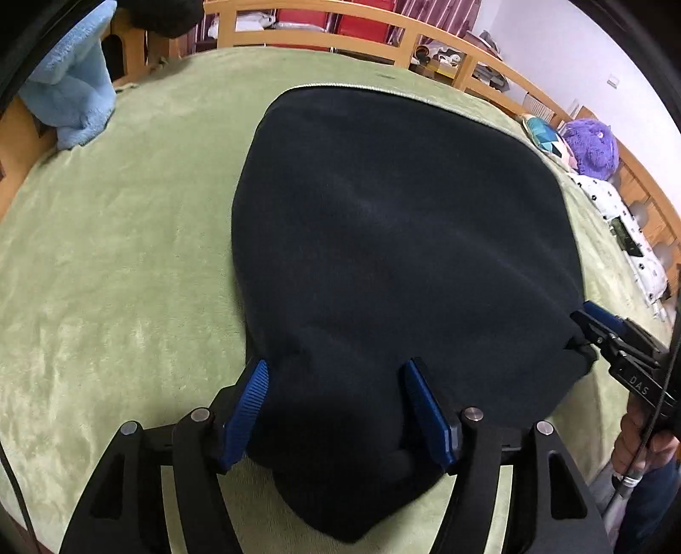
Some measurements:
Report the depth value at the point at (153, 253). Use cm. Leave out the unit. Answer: 15.8
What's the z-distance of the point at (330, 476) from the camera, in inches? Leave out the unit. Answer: 3.5
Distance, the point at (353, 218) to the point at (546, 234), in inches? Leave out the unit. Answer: 7.3
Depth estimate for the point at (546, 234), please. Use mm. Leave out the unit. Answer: 177
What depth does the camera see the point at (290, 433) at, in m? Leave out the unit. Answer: 0.094
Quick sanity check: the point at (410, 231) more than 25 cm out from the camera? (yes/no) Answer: No
